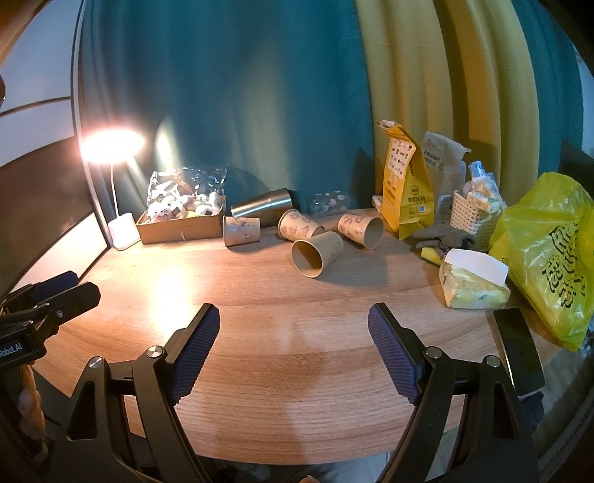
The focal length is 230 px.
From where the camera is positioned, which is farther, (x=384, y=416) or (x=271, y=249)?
(x=271, y=249)

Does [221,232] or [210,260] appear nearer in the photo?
[210,260]

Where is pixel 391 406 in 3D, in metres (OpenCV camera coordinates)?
(0.111, 0.185, 0.194)

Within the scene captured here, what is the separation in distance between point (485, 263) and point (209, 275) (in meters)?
0.494

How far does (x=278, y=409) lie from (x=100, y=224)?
0.697m

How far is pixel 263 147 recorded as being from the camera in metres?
0.574

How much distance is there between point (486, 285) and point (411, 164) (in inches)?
10.79

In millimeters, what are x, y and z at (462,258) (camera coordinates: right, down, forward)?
(273, 24, 299)

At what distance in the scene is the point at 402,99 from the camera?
470 millimetres

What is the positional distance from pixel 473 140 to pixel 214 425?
2.784 ft

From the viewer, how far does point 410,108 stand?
47.5 cm

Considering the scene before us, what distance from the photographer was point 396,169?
0.468 meters

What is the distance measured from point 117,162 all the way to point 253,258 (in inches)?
19.59

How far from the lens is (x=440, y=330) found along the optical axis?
269 millimetres

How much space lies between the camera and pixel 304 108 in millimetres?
513

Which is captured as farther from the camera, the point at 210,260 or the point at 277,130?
the point at 277,130

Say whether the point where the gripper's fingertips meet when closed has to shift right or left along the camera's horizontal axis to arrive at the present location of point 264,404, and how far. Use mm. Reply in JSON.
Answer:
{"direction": "left", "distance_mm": 35}

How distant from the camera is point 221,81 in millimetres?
454

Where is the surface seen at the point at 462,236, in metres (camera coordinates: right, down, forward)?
(0.303, -0.013, 0.333)

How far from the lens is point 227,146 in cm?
56.7

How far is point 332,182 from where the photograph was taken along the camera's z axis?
24.26 inches

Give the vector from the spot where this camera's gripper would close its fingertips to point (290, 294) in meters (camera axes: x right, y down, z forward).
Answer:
(-0.008, 0.049, 0.247)

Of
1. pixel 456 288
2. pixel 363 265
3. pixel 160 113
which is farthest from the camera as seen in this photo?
pixel 160 113

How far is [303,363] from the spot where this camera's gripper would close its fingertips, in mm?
178

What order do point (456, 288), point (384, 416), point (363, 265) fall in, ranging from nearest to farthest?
point (384, 416)
point (456, 288)
point (363, 265)

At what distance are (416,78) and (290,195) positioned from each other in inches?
18.94

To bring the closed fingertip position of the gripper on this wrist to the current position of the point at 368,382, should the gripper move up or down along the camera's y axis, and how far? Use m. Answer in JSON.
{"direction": "down", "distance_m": 0.130}
